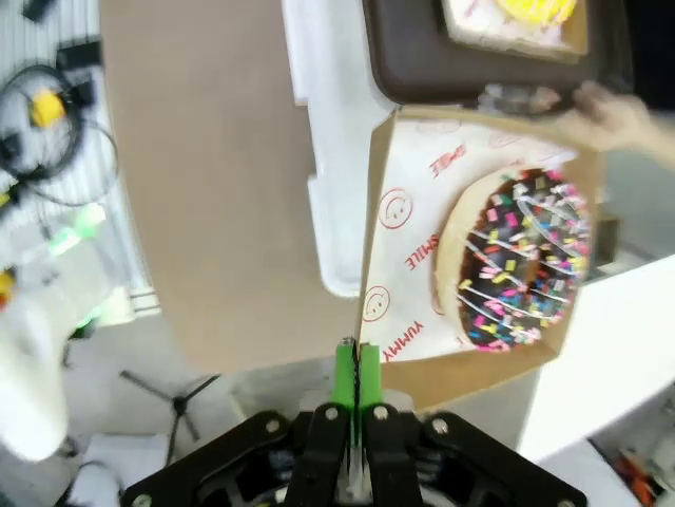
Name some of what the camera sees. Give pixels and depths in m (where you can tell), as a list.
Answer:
- cardboard boat [407,317]: 0.185 m
- chocolate sprinkle donut [522,263]

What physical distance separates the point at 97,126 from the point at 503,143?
65.5 centimetres

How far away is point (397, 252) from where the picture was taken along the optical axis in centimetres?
17.1

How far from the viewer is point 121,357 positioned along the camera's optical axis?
149.0 cm

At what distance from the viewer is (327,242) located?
0.528 m

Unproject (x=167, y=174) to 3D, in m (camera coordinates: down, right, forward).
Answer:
(-0.119, -0.233, 0.477)

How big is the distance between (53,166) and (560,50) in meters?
0.791

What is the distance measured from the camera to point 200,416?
168.1 centimetres

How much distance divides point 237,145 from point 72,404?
1856 mm

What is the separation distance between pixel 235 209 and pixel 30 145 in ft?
1.510

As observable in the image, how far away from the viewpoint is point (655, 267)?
2.519 feet

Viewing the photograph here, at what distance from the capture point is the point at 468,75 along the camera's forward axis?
311 millimetres

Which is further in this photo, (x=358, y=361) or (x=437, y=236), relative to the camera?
(x=437, y=236)

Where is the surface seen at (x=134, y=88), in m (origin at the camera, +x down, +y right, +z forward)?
(-0.233, -0.273, 0.423)

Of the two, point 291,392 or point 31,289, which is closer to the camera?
point 31,289

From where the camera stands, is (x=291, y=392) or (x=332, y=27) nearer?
(x=332, y=27)

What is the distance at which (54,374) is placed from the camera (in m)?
0.396

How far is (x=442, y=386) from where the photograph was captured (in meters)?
0.193
